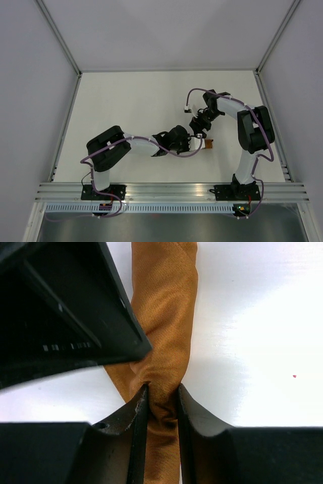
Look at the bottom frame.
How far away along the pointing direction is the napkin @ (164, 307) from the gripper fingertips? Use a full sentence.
Looking down the gripper's axis, the fingertips are behind the napkin @ (164, 307) by 31mm.
